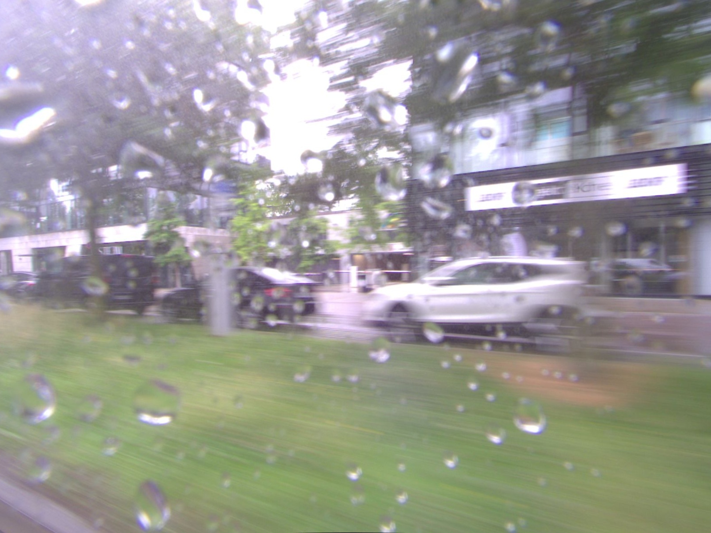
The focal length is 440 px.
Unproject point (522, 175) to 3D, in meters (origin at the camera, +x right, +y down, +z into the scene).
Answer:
(6.77, -3.56, 17.86)

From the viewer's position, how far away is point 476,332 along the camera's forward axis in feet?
24.6

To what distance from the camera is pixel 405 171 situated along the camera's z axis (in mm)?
6501

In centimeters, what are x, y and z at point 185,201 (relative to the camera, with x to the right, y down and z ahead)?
(-340, -125, 871)

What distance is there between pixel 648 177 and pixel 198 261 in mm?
29743

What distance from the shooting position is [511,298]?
7.38 m

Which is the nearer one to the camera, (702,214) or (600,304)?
(600,304)

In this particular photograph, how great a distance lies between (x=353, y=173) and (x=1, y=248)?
164 ft

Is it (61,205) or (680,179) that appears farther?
(61,205)

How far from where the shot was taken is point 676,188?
48.0 ft

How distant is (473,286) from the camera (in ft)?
25.3

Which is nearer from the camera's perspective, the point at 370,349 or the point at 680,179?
the point at 370,349

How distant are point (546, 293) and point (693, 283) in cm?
1182

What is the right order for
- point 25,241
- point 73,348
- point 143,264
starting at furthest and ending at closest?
point 25,241 → point 143,264 → point 73,348

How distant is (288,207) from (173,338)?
3.83 meters

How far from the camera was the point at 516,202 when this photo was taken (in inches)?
678

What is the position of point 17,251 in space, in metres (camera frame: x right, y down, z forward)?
(-32.44, -1.36, 41.25)

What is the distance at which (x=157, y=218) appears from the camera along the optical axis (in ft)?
97.6

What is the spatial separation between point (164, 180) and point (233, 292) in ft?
9.74

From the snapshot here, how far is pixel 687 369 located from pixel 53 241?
146 feet

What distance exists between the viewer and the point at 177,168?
366 inches

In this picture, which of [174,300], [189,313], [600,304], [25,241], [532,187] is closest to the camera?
[600,304]

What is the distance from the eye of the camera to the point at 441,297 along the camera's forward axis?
793 centimetres
